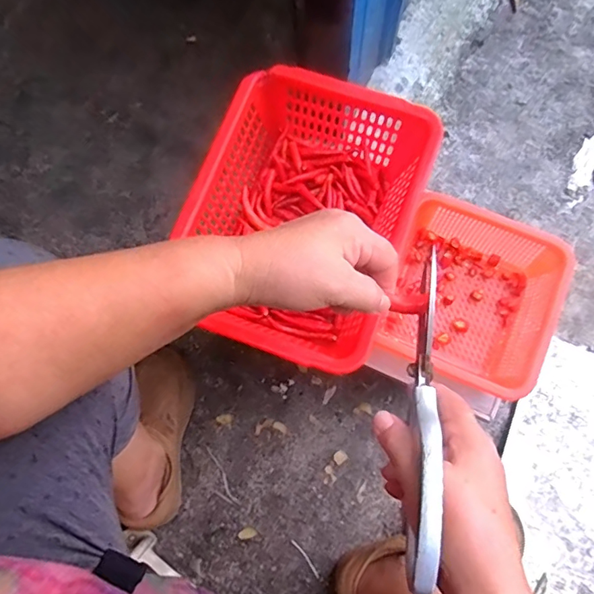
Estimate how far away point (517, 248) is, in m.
0.48
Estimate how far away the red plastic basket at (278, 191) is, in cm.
51.6
